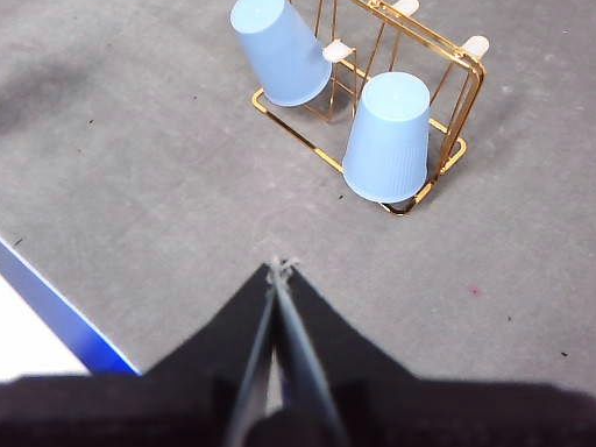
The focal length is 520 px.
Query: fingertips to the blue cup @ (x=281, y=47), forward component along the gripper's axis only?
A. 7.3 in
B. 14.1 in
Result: B
